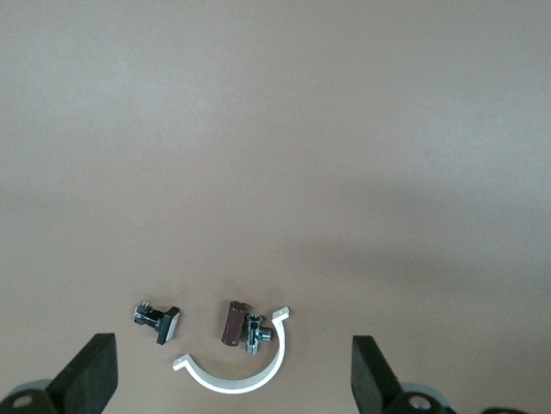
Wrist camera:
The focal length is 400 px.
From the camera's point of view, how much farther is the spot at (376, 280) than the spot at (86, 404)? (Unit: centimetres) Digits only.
48.9
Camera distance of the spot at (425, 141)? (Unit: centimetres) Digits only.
57.8
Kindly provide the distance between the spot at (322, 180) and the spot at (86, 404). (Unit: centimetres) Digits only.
48.9
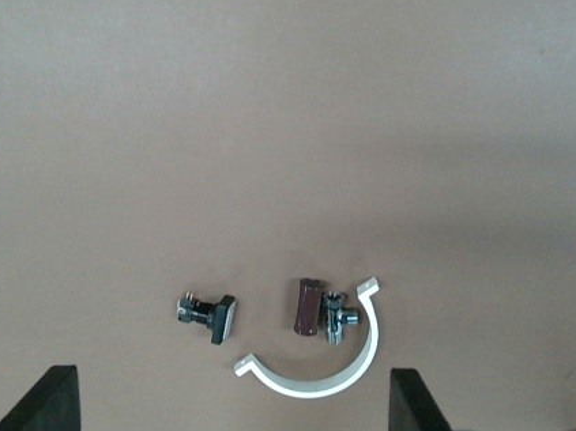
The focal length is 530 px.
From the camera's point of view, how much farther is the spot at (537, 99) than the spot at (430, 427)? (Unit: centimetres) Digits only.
45.4
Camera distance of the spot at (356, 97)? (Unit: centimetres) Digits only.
57.3
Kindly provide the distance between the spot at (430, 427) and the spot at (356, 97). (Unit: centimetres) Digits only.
48.7
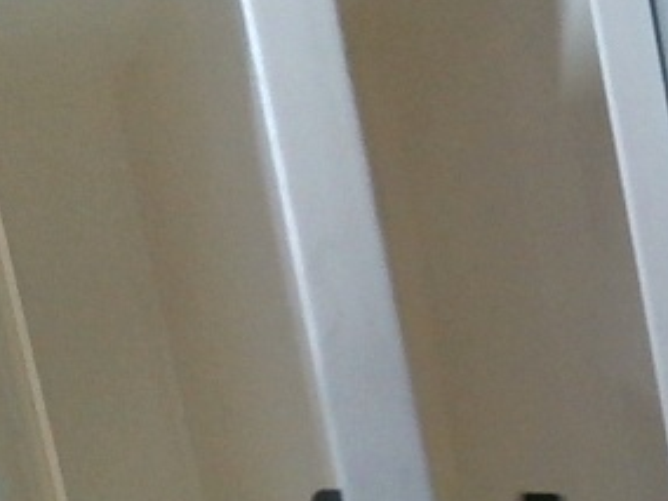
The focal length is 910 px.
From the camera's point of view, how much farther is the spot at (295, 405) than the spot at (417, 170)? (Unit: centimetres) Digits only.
5.7
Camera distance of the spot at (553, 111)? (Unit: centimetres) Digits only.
18.3
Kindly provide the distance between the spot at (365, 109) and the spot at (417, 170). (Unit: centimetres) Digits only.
3.4
